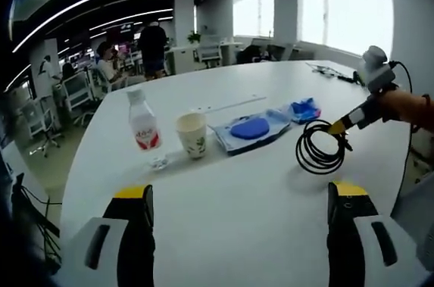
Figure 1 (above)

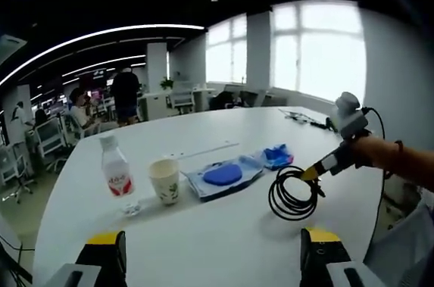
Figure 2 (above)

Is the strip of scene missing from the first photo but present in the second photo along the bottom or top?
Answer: top
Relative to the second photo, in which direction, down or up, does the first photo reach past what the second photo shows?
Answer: down
